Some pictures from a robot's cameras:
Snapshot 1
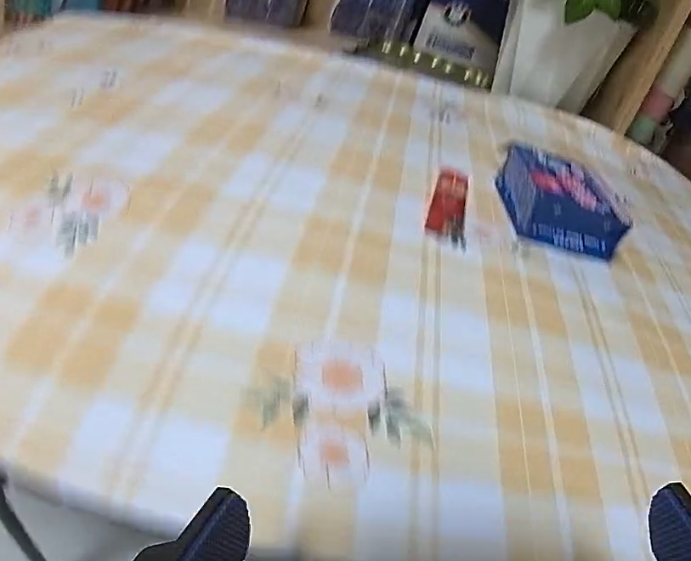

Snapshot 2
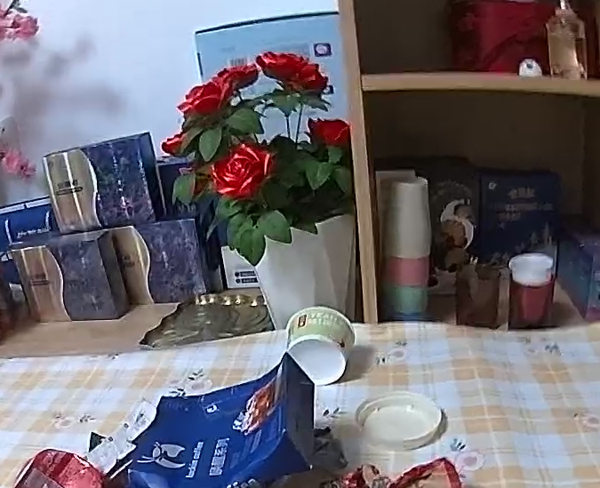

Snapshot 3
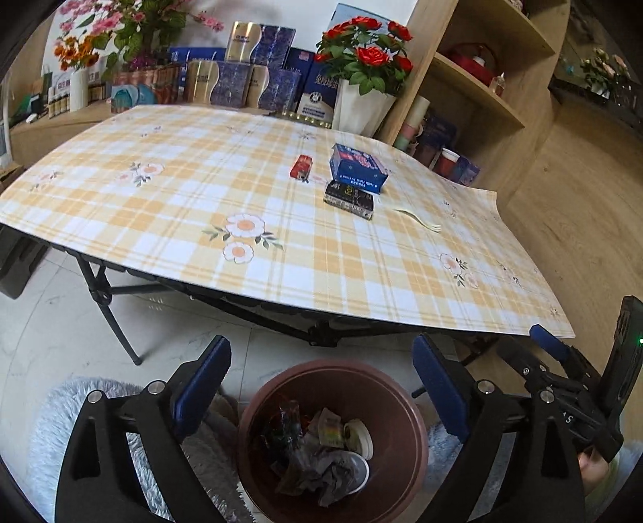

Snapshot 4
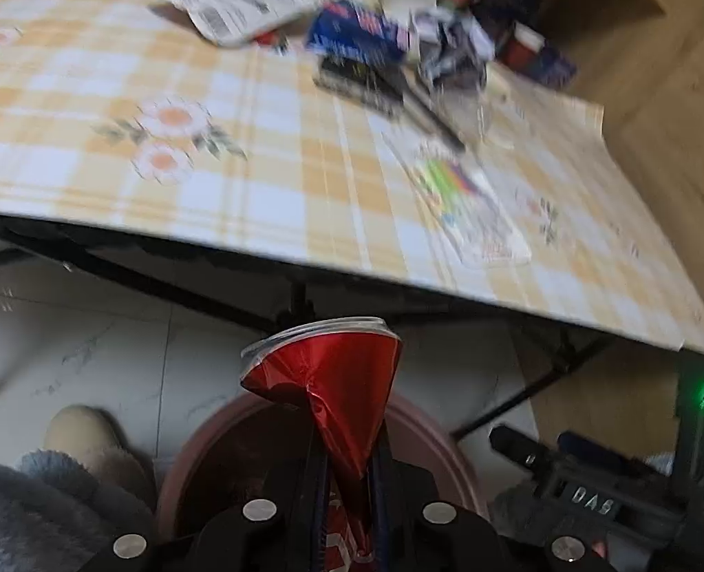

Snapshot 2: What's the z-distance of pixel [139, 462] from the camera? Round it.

41 cm

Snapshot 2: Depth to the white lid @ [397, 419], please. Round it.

57 cm

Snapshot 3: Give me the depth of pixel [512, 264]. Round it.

42 cm

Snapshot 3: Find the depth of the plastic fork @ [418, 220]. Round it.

37 cm

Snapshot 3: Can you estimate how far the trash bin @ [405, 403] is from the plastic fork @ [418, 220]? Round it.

29 cm

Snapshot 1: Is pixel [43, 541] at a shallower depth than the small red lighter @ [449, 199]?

nope

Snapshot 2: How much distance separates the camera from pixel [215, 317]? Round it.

95 cm

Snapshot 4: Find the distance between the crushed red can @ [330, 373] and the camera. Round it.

11 cm

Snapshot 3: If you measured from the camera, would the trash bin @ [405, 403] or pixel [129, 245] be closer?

pixel [129, 245]

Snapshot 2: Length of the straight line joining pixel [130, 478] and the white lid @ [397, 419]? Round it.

30 cm

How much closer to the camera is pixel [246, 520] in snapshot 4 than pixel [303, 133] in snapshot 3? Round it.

45 cm

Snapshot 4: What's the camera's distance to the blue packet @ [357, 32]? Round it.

30 cm

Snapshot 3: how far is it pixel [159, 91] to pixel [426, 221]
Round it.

84 cm

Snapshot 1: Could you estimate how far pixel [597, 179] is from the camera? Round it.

38 cm

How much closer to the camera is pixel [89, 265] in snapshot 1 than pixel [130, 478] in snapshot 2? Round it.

17 cm

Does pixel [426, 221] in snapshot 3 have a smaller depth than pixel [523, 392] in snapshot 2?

yep

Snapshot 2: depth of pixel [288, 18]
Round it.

92 cm

